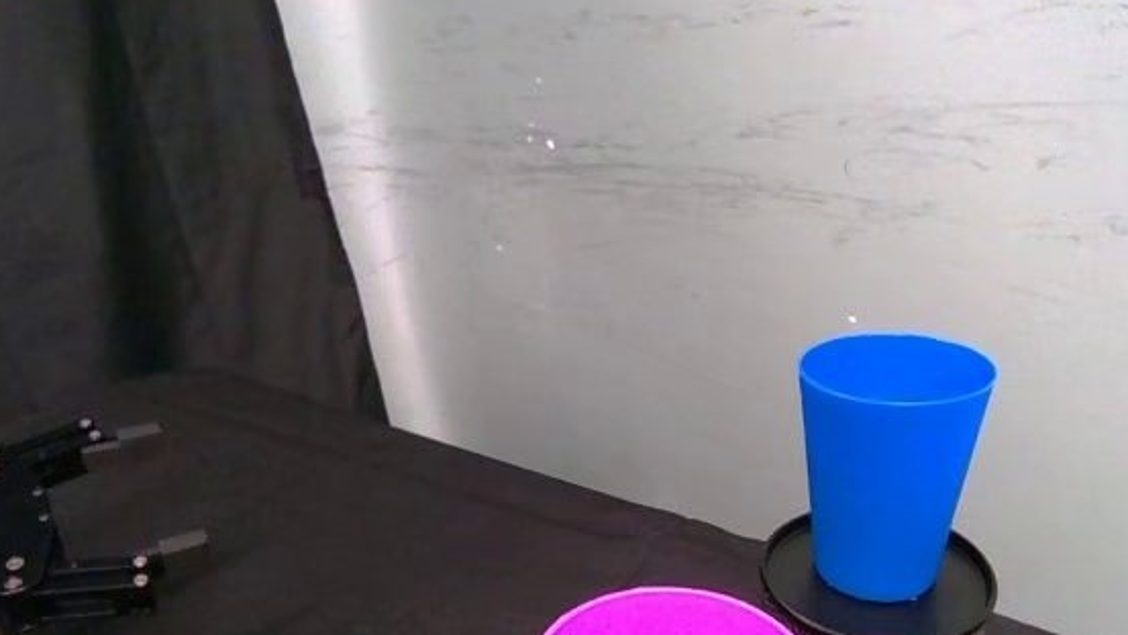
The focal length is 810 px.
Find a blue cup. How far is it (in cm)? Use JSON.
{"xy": [892, 405], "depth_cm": 24.0}
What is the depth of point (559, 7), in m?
0.734
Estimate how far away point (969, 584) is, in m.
0.290
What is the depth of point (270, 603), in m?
0.458
